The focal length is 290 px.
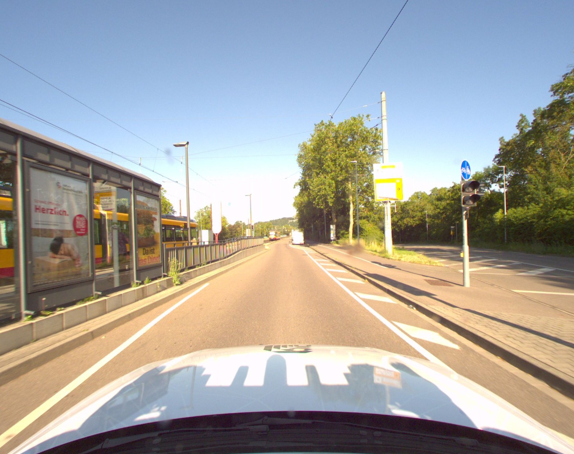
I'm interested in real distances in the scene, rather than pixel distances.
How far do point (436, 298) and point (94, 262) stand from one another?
7057 millimetres

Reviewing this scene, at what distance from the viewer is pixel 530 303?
6.43 meters

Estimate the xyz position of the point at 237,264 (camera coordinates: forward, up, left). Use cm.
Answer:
(1531, -199, 264)

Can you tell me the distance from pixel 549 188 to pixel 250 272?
113ft

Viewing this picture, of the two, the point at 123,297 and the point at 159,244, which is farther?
the point at 159,244

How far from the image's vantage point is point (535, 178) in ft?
103

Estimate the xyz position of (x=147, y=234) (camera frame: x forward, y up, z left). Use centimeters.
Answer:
(740, -21, 359)

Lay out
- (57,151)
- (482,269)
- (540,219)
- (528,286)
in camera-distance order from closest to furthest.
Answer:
(57,151) < (528,286) < (482,269) < (540,219)

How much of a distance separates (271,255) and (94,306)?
19.0 metres

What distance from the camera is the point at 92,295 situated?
17.5ft

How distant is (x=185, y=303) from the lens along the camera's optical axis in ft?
22.1

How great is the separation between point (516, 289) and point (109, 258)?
1097 centimetres

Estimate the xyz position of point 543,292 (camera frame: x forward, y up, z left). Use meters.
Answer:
(7.79, -1.71, -6.82)

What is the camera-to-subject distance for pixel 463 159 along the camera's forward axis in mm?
8409

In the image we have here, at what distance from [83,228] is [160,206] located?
9.78 ft

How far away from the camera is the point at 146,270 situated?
7.24 metres

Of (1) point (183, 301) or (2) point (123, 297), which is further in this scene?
(1) point (183, 301)

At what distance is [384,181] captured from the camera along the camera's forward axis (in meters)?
20.9

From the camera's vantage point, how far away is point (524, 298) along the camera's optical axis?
7035 mm

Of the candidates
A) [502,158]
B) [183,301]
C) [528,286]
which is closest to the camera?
[183,301]

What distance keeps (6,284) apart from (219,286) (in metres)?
8.00

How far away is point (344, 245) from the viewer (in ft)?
124

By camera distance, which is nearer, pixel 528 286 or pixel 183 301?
pixel 183 301
